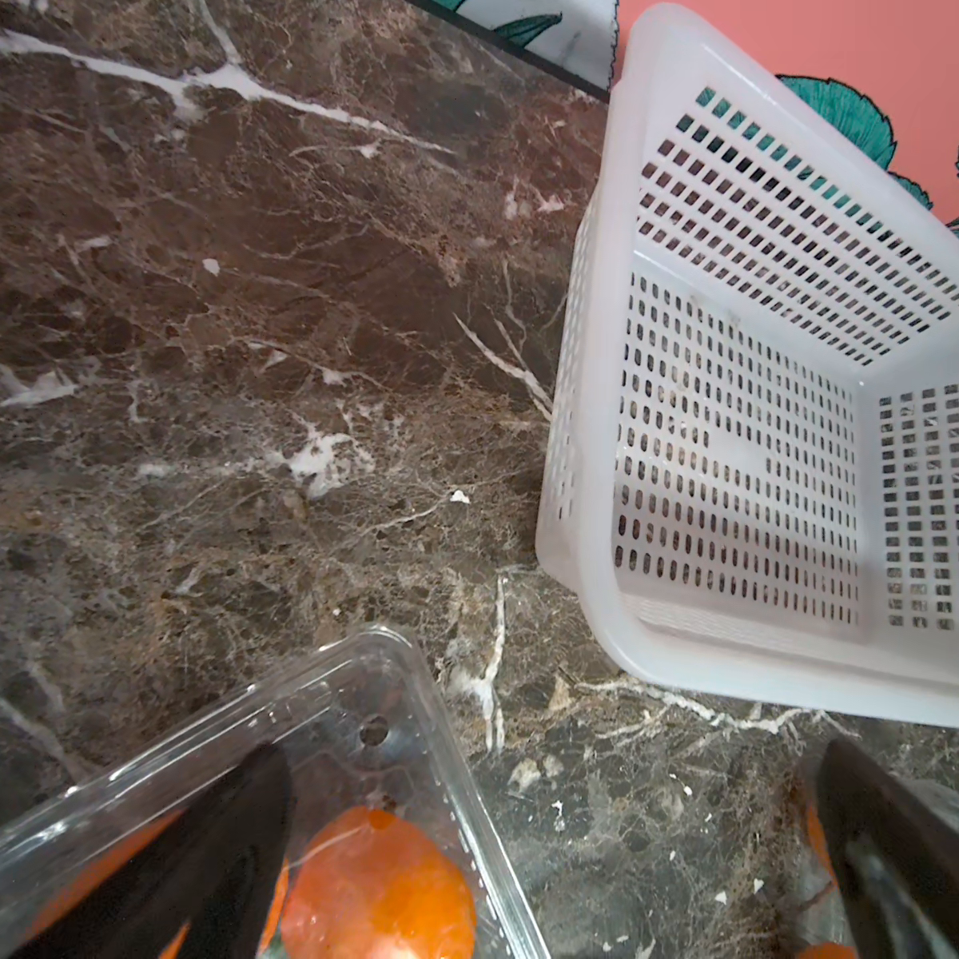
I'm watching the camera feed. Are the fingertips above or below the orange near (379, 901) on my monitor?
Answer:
above
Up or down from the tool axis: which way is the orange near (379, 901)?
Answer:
down
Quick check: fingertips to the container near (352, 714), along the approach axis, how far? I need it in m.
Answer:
about 0.087 m
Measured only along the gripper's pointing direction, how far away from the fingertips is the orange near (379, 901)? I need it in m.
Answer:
about 0.024 m
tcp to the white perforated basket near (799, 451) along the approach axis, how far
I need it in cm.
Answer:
about 28.8 cm
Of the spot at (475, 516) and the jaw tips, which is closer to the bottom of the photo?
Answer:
the jaw tips
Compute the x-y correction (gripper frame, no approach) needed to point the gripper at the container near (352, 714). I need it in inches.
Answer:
3.1 in left, 3.6 in down
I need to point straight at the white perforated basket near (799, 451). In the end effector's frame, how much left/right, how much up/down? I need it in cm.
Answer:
18.1 cm right, 7.9 cm down
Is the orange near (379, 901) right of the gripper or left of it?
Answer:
left
